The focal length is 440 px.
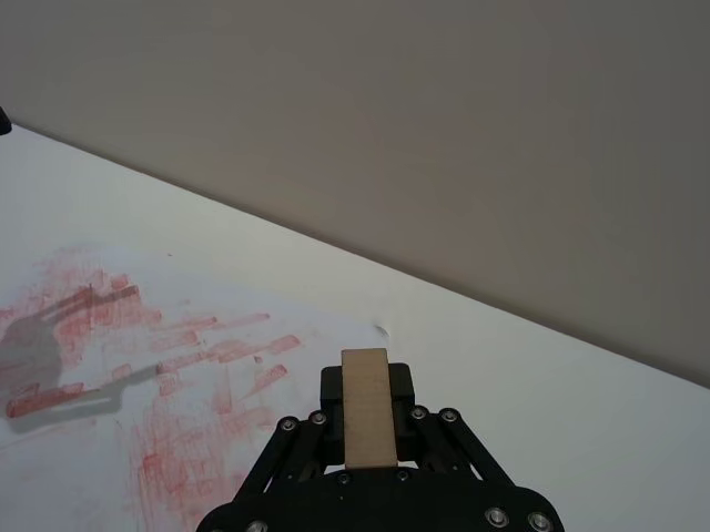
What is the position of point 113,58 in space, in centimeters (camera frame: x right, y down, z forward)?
(-22.5, -19.6, 40.6)

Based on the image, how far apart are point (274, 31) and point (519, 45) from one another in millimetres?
168

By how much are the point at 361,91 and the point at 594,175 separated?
160 mm

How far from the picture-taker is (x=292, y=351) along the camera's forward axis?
1.016 ft

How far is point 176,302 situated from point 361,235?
161 millimetres

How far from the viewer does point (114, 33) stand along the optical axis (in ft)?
1.268

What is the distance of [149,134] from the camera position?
44.7 cm

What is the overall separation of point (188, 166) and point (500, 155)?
31.4 centimetres

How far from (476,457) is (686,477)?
0.224 m

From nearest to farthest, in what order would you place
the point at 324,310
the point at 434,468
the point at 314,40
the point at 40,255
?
1. the point at 434,468
2. the point at 314,40
3. the point at 324,310
4. the point at 40,255

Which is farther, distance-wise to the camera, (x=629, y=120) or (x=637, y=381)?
(x=637, y=381)

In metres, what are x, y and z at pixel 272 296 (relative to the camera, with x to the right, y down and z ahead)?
(-0.064, 0.024, 0.349)

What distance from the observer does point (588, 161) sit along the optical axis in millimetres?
256

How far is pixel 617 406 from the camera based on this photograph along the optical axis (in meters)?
0.289

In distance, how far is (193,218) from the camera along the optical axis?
41.9cm

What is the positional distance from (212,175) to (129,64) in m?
0.122

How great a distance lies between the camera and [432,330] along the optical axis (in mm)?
332

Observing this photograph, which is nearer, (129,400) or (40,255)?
(129,400)

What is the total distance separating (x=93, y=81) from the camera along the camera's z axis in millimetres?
440

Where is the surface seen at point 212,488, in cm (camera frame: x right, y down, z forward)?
(-7.6, 12.1, 23.5)

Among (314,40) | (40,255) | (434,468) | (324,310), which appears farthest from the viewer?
(40,255)

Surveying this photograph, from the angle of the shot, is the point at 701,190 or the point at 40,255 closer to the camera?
the point at 701,190

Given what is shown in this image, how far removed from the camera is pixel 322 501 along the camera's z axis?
4.05 inches
